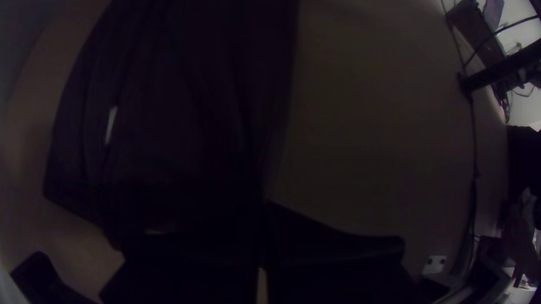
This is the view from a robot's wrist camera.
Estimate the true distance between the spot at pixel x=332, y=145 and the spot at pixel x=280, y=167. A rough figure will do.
48 mm
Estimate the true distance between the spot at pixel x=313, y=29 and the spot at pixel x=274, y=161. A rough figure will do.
144 mm
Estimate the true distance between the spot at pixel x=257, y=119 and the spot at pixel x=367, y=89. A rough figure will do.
122 mm
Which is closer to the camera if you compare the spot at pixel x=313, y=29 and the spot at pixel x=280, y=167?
The spot at pixel x=280, y=167
